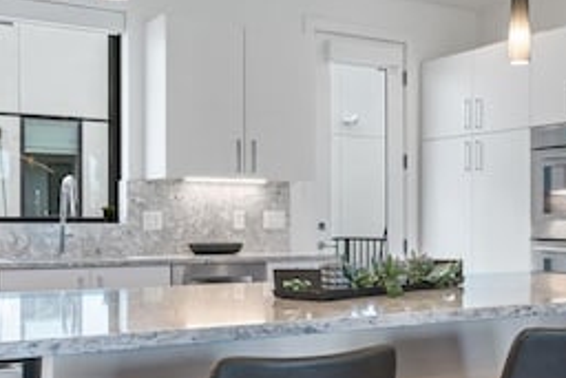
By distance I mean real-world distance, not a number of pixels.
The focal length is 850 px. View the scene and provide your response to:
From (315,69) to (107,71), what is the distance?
4.69ft

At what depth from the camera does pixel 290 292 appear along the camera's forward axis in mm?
2241

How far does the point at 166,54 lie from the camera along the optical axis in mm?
4852

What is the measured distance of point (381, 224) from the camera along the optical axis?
6156mm

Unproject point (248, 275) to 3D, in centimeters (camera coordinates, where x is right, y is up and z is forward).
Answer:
(-19, -50, 484)

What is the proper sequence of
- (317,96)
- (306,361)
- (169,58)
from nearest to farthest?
1. (306,361)
2. (169,58)
3. (317,96)

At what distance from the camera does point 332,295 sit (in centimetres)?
221

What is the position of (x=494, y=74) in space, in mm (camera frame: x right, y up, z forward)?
(1404, 757, 5661)

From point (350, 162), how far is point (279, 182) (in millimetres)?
830

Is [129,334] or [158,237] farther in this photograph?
[158,237]

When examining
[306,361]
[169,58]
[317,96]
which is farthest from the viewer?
[317,96]

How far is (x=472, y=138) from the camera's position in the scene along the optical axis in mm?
5829

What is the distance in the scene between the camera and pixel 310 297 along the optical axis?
7.22ft

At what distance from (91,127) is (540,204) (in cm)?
278

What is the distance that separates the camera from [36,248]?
4.81m

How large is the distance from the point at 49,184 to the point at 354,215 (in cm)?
217

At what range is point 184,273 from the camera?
4629mm

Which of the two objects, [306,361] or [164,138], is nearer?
[306,361]

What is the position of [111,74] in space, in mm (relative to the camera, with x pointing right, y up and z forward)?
(-1019, 679, 5195)

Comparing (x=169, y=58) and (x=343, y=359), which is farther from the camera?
(x=169, y=58)

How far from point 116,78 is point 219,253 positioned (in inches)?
48.4

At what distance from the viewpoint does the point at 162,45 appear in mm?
4884

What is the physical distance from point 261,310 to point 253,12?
3.84 metres
